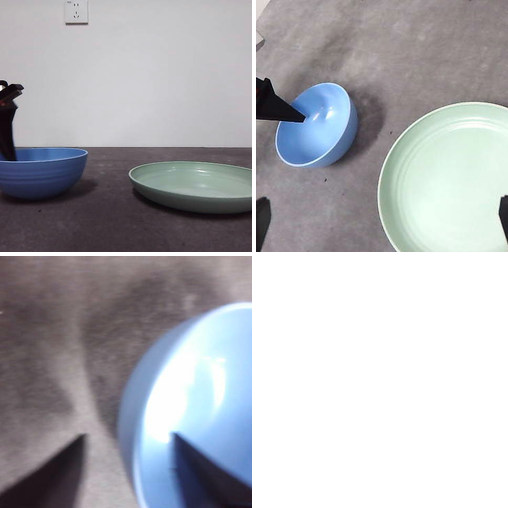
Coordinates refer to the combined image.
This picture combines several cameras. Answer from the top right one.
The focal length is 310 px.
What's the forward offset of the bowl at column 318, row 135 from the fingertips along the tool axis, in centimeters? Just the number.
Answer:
36.2
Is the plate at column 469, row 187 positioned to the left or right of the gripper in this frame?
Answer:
right
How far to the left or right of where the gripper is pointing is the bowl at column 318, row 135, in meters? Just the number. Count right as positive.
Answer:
-0.107
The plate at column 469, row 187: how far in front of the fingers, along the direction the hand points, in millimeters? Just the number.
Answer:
201
